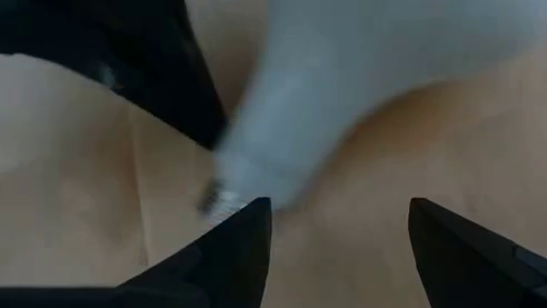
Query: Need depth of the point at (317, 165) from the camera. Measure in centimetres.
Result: 13.1 cm.
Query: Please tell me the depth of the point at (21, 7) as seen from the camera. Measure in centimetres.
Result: 9.9 cm.
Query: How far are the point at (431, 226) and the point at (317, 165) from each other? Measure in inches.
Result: 2.0 in.
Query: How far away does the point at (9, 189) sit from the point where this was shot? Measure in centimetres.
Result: 19.0 cm.
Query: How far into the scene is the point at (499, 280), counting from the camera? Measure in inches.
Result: 2.4 in.
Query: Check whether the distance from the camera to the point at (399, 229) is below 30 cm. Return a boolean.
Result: True
